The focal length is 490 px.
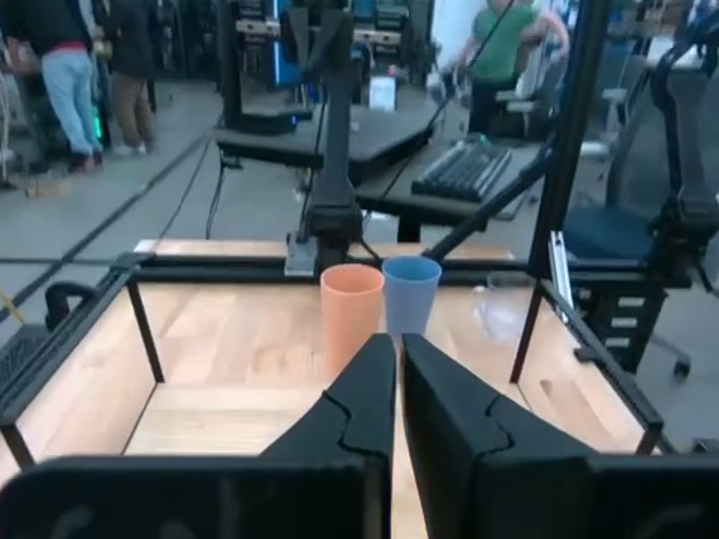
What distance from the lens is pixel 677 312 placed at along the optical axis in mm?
2513

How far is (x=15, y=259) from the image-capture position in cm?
272.3

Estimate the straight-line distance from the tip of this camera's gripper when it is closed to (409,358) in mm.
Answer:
18

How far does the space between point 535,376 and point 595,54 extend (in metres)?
0.452

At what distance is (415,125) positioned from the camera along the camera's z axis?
1.453 metres

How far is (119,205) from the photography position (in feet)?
11.725

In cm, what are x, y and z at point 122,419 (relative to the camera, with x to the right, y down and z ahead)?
(-26.3, 16.7, 52.9)

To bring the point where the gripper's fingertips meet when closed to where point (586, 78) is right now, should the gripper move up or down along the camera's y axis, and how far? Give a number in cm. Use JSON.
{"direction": "up", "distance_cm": 29.2}

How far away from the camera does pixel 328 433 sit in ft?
0.205

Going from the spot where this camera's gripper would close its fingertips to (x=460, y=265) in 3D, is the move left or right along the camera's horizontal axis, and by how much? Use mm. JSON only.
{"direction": "right", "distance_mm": 177}

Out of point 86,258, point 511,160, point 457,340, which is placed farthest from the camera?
point 86,258

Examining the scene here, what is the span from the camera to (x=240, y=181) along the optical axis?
405.3 cm

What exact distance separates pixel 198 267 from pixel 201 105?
5.241 meters

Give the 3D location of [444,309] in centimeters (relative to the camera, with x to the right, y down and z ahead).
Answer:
(13.5, 6.4, 77.7)

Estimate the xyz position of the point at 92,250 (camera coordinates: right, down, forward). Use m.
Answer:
(-1.622, -0.113, 2.906)

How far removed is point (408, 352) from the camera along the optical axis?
0.094 metres

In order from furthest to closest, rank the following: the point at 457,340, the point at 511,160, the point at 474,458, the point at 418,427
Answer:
the point at 511,160 → the point at 457,340 → the point at 418,427 → the point at 474,458

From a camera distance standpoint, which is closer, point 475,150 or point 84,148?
point 475,150

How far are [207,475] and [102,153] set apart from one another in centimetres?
555.8

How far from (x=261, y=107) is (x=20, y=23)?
146.00 inches

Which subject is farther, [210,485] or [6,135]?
[6,135]

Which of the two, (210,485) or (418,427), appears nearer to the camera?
(210,485)

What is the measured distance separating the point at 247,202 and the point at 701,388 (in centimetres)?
293.0

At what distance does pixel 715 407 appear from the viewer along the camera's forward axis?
73.65 inches

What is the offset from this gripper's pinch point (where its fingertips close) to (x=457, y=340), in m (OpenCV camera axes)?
(0.132, 0.082, 0.588)

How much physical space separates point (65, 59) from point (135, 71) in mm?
531

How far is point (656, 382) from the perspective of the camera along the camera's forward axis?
199.6 cm
